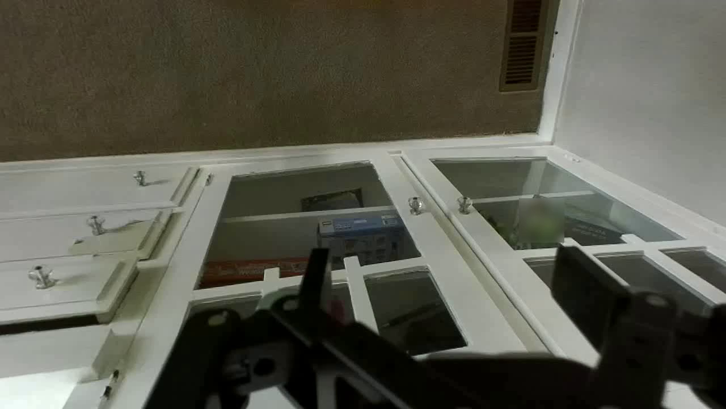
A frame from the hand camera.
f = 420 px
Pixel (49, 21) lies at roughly 1035 mm from the camera.
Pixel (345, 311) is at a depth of 697 mm.
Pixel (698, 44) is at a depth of 874 mm.
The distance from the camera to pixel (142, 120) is 1180 mm.
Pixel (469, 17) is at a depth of 1204 mm.
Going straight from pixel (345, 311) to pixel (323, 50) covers 785 mm.
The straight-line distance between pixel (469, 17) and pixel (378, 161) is 493 mm.
